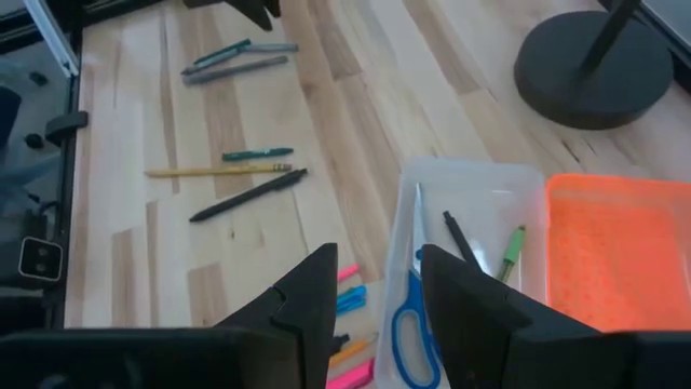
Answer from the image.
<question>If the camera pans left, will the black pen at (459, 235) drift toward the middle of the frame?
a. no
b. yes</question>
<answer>a</answer>
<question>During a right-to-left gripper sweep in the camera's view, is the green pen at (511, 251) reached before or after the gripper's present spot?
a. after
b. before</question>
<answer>b</answer>
